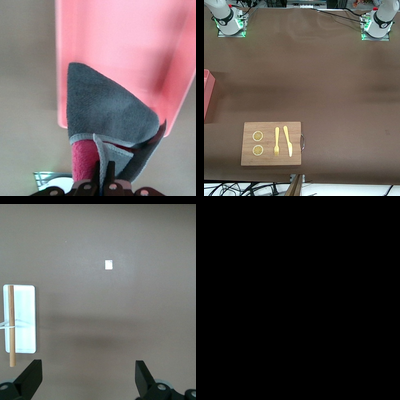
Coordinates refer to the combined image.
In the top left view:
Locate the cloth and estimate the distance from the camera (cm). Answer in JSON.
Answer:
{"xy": [104, 107], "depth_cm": 20.2}

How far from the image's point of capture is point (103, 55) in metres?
0.424

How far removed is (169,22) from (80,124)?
30.4 cm

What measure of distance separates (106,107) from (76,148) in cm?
5.6

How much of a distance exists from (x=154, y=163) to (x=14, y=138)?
446mm

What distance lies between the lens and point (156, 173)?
25.64 inches

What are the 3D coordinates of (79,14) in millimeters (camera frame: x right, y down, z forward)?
(-35, -162, 381)

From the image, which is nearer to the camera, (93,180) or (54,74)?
(93,180)

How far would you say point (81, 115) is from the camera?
0.637 feet

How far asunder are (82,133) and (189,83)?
9.70 inches

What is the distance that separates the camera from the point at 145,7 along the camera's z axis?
1.195ft

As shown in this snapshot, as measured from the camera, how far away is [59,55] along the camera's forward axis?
324 mm

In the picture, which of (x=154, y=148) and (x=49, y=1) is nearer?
(x=154, y=148)

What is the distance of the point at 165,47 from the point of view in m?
0.403

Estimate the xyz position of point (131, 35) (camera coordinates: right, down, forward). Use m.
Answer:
(0.070, -0.130, 0.395)

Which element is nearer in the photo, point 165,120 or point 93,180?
point 93,180

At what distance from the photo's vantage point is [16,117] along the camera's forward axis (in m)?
0.538

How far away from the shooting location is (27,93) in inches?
19.42
